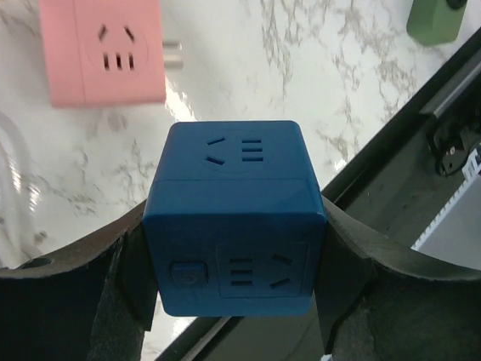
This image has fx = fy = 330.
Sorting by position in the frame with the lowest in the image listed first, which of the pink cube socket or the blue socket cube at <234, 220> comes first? the blue socket cube
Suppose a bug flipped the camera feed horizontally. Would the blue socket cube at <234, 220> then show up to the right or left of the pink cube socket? left
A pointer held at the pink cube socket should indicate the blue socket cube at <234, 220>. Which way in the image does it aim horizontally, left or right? right
